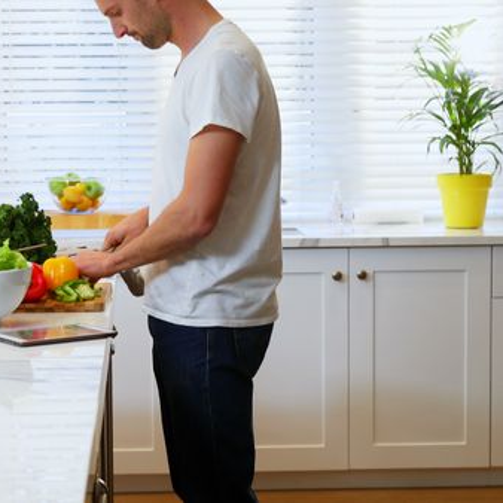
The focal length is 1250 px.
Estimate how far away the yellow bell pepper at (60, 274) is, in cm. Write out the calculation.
Edges: (44, 278), (76, 264)
Real size ≈ 6.2 cm
Apparent size = sqrt((76 - 44)^2 + (278 - 264)^2) = 35 px
Distance = focal length * real size / apparent size = 1250 * 6.2 / 35 = 221.4 cm
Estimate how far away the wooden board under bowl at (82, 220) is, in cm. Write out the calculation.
Edges: (48, 215), (127, 215)
Real size ≈ 24.4 cm
Apparent size = 127 - 48 = 79 px
Distance = focal length * real size / apparent size = 1250 * 24.4 / 79 = 386.1 cm
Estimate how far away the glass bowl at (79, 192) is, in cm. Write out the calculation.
Edges: (48, 187), (104, 187)
Real size ≈ 17.4 cm
Apparent size = 104 - 48 = 56 px
Distance = focal length * real size / apparent size = 1250 * 17.4 / 56 = 388.4 cm
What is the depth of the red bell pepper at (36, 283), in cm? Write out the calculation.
Edges: (38, 264), (29, 303)
Real size ≈ 7.1 cm
Apparent size = sqrt((38 - 29)^2 + (303 - 264)^2) = 40 px
Distance = focal length * real size / apparent size = 1250 * 7.1 / 40 = 221.9 cm
